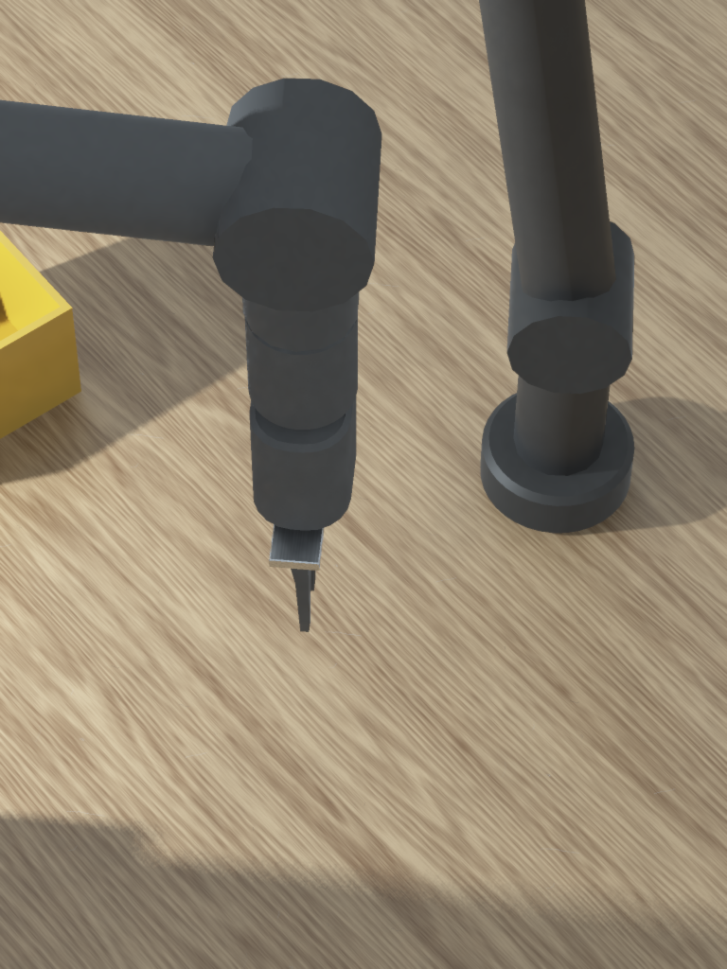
Query: Is the spot at (132, 809) located more distant from the camera compared to the spot at (607, 134)? Write 1 for yes and 0 for no.
Result: 0
Query: How far into the scene is the spot at (153, 638), counting from the camera in metres?
Result: Estimated at 1.76 m.
Query: If you measured from the camera, would the spot at (693, 809) or the spot at (301, 35) be closer?
Result: I'd say the spot at (693, 809).
